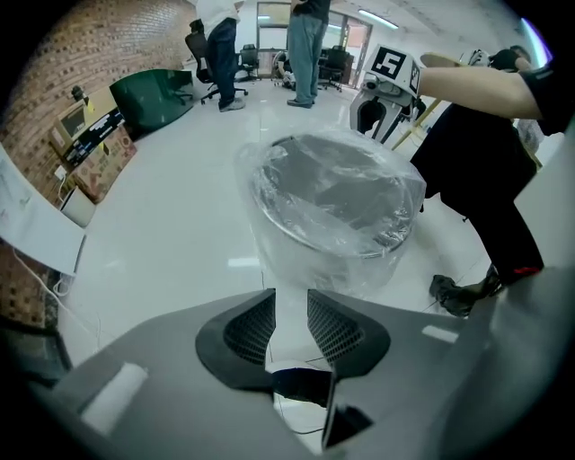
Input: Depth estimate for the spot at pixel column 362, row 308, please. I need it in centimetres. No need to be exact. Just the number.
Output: 6
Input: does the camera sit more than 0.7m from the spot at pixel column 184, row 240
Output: No.
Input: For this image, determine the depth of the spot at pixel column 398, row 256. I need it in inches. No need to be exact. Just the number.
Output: 17
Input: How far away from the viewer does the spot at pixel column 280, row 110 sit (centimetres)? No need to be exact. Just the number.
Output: 108
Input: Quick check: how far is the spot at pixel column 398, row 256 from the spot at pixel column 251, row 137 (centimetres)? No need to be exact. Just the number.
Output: 103
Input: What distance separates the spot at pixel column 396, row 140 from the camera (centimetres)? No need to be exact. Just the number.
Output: 105
